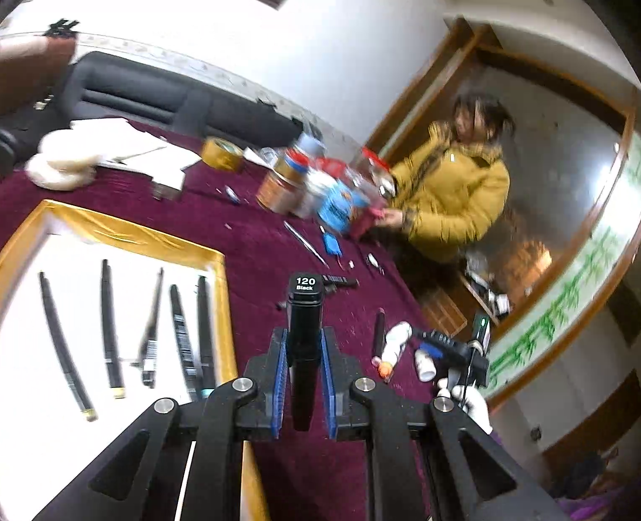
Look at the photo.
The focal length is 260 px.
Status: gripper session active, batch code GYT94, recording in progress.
**Which one is more in the foreground, the spot at (420, 358) or the spot at (459, 85)?**
the spot at (420, 358)

**Does the gap between the lens and the black marker near (303, 323) exceed 20 centimetres? Return a boolean.**
false

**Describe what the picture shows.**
A black gripper reaches over a purple cloth-covered table with pens in a gold-edged white tray, jars and other small items, while a person in a yellow jacket stands at the far side.

**Which of the spot at (204, 386) or the spot at (448, 93) is the shorter distance from the camera?**
the spot at (204, 386)

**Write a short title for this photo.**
Gripper Over a Purple Table of Pens

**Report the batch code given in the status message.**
The batch code is GYT94.

**How far off is the gold-rimmed box near (118, 234) from whoever took this picture? No need to be exact. Spell it out.**
twenty-one centimetres

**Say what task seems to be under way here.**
Dark pens seem to be being sorted into a white tray with a gripper.

